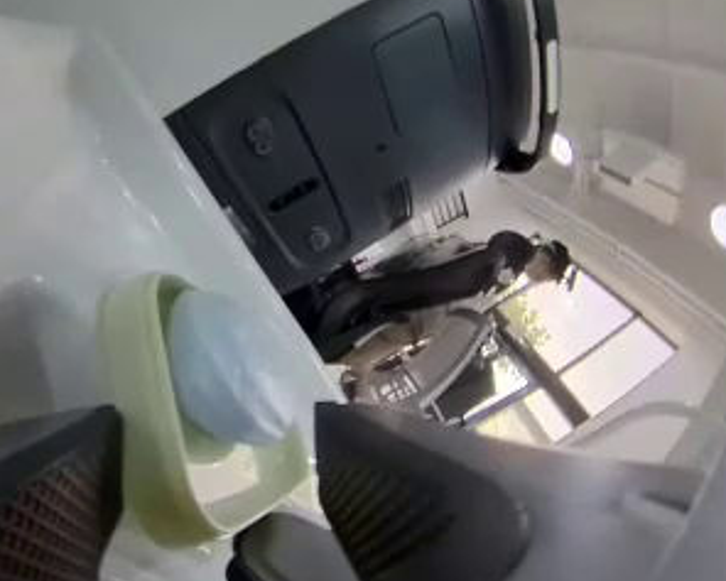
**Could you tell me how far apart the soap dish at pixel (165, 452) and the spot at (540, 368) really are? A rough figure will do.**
about 225 in

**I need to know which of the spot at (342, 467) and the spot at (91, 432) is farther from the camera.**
the spot at (342, 467)

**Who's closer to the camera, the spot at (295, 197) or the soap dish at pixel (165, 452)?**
the soap dish at pixel (165, 452)

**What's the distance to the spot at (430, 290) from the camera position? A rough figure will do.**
about 50 in

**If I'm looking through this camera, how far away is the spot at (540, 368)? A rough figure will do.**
about 203 in

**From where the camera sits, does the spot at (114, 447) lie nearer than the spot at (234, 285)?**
yep

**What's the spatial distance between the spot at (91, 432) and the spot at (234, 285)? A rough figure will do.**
about 5 in

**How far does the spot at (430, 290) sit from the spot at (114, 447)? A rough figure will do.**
about 49 in

